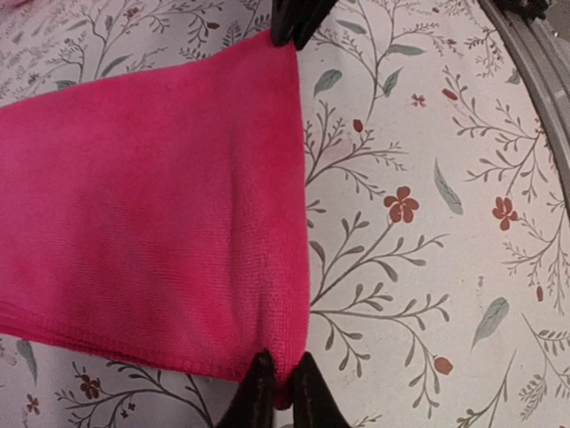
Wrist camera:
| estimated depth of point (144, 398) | 0.110 m |
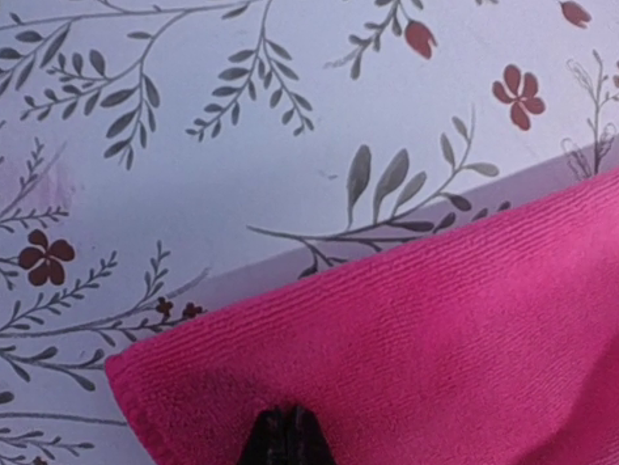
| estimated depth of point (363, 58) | 0.102 m |
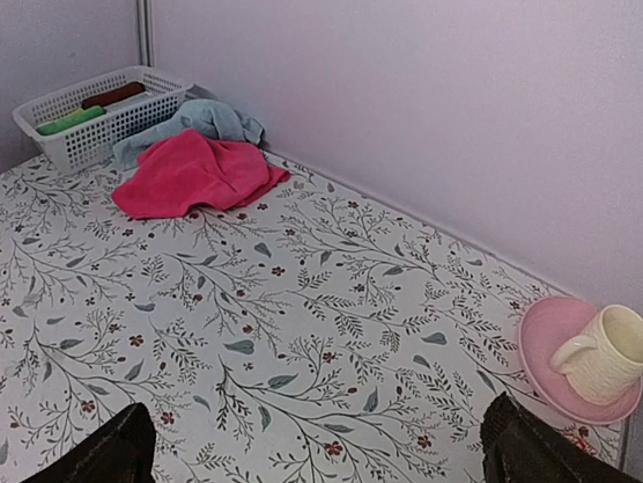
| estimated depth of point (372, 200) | 0.651 m |
